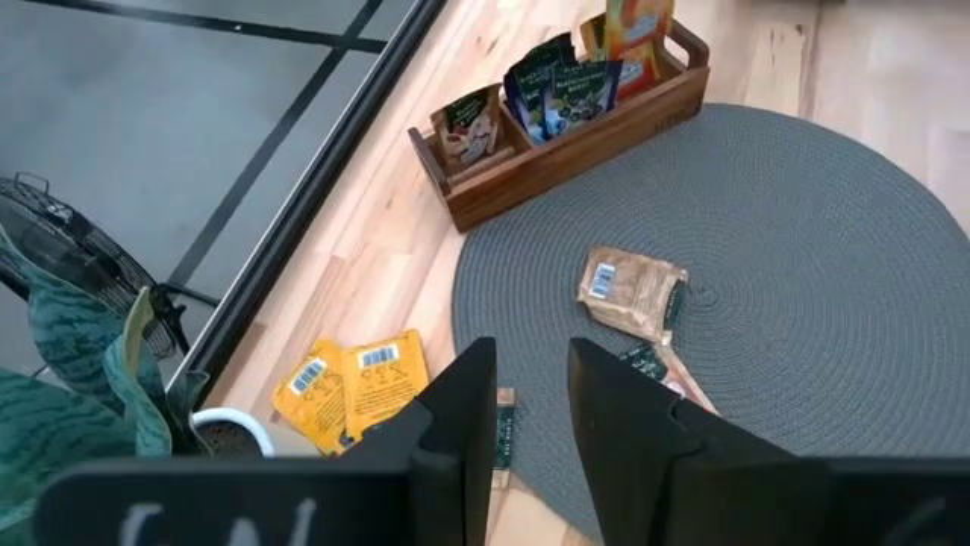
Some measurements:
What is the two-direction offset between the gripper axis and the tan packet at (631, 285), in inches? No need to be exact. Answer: Right by 4 in; down by 3 in
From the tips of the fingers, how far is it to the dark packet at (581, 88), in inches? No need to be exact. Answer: Approx. 12 in
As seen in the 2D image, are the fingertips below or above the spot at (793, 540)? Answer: Above
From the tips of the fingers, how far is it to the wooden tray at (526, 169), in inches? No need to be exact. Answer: Approx. 12 in
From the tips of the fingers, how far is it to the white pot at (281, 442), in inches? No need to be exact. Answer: Approx. 10 in
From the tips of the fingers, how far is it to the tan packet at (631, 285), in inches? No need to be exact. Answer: Approx. 11 in
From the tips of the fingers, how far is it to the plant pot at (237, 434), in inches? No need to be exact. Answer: Approx. 10 in
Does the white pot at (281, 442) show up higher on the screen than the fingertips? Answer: No
